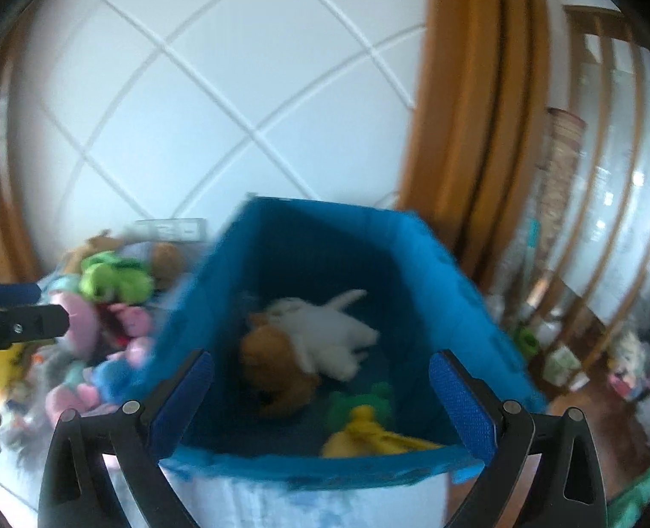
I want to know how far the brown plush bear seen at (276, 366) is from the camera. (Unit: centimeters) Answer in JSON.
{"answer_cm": 38.5}
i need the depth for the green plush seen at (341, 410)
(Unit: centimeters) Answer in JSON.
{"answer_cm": 41.5}
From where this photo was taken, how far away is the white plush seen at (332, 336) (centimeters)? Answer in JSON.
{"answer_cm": 52.7}
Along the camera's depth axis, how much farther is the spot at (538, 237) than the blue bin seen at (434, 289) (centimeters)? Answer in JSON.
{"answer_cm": 35.4}
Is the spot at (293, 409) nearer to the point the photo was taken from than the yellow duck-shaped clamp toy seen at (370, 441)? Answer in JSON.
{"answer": false}
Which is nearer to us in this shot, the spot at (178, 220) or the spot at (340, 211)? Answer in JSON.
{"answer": "spot at (340, 211)"}
